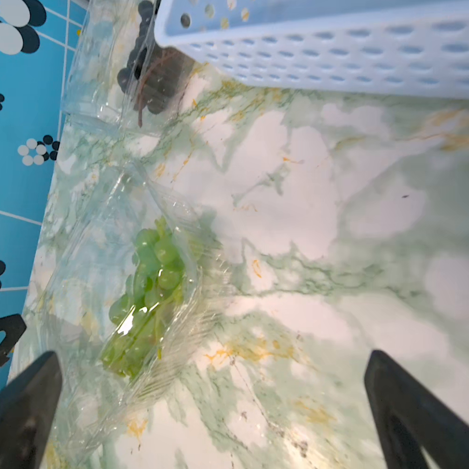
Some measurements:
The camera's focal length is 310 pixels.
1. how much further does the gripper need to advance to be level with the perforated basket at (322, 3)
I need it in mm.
185mm.
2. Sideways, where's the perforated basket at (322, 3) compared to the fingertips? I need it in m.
Right 0.079m.
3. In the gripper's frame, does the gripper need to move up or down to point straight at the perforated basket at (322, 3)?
Up.
